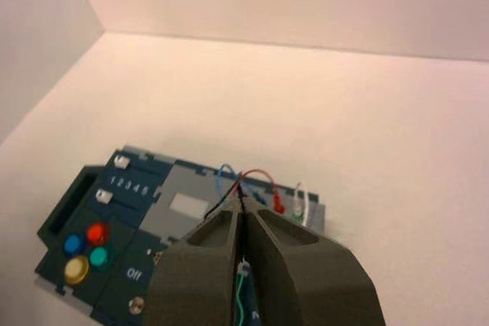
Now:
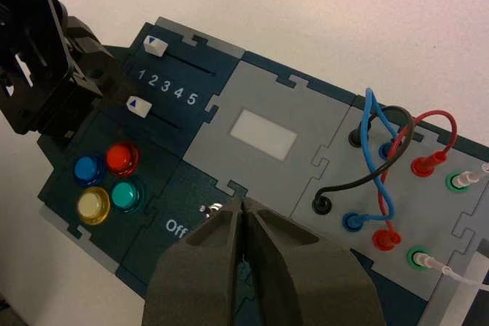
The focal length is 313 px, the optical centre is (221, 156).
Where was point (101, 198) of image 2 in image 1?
[82, 262]
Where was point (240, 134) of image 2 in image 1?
[175, 207]
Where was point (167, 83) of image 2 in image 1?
[129, 183]
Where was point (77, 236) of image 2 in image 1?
[63, 293]
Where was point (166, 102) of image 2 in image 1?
[128, 194]
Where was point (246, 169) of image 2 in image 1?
[179, 227]
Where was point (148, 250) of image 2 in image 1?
[114, 292]
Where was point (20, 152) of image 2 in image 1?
[14, 254]
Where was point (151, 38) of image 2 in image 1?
[118, 157]
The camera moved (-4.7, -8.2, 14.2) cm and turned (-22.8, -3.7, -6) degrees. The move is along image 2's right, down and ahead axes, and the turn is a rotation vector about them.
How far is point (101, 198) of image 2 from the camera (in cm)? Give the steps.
Same point in image 1: (82, 262)
Lens distortion: small
Corrected for the turn = (82, 262) rotated by (22.8, 3.7, 6) degrees = (108, 120)
Parallax in y = 120 - 198 = -78 px
Pixels from centre = 120 - 156 = -36 px
Depth = (focal length * move down - pixels from centre * move ahead) / parallax = (313 * (-8.2) - (-36) * 14.2) / (-78) = (-2566.6 - (-511.2)) / (-78) = -2055.4 / (-78) = 26.4 cm
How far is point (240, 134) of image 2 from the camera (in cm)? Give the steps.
Same point in image 1: (175, 207)
Lens distortion: small
Corrected for the turn = (175, 207) rotated by (22.8, 3.7, 6) degrees = (197, 77)
Parallax in y = 77 - 134 = -57 px
Pixels from centre = 77 - 156 = -79 px
Depth = (focal length * move down - pixels from centre * move ahead) / parallax = (313 * (-8.2) - (-79) * 14.2) / (-57) = (-2566.6 - (-1121.8)) / (-57) = -1444.8 / (-57) = 25.3 cm
